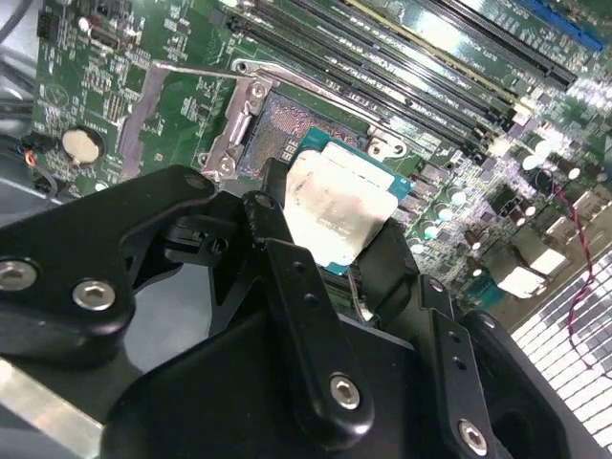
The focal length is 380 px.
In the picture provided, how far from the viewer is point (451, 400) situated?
0.246ft

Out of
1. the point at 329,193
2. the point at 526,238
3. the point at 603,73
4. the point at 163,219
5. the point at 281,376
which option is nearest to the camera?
the point at 281,376

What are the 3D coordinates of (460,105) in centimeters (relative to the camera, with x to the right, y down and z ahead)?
(8.2, -6.3, 19.7)

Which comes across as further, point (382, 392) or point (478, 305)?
point (478, 305)

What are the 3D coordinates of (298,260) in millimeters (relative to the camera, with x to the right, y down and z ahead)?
(-1, 8, 92)

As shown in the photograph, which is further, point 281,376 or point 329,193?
point 329,193

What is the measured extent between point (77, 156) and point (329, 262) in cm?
16.1

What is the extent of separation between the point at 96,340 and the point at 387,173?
114 millimetres

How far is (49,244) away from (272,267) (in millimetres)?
43

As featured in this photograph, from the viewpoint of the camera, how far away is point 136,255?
0.088 metres

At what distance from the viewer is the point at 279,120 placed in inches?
7.90

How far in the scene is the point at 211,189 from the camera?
0.358ft

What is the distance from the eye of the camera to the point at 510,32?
0.567ft

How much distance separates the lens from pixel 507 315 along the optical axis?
0.243m

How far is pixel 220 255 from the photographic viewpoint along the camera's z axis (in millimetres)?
112

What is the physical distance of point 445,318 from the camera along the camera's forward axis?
0.103 m

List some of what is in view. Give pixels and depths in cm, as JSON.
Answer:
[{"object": "cpu", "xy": [337, 203], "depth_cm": 14.8}, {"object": "socket", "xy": [279, 129], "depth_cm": 20.4}]

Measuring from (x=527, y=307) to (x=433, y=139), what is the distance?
0.396ft
